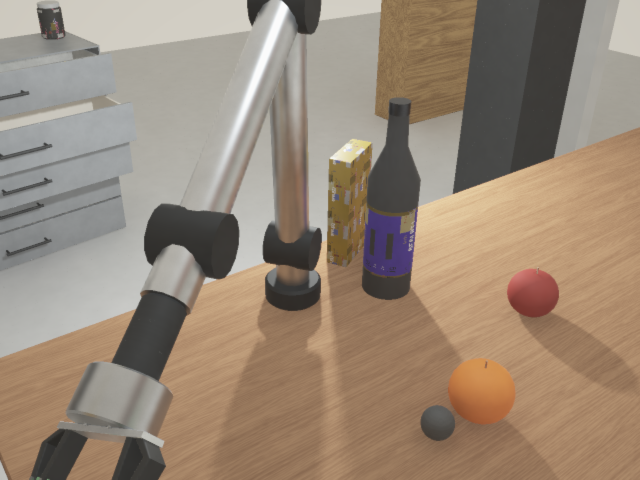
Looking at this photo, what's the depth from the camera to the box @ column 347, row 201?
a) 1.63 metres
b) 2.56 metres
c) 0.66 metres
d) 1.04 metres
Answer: d)
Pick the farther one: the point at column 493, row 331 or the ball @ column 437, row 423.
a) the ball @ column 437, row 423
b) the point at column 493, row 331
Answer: b)
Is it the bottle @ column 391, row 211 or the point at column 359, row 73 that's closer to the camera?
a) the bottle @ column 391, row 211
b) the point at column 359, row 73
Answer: a)
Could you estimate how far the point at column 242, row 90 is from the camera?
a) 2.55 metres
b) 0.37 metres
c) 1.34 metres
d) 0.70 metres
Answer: d)
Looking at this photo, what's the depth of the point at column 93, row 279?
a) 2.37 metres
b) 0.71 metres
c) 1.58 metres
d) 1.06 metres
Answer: a)
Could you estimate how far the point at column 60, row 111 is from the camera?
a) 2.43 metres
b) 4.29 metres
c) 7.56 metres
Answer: a)
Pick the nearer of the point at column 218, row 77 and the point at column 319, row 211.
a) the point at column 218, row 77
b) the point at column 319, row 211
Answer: b)
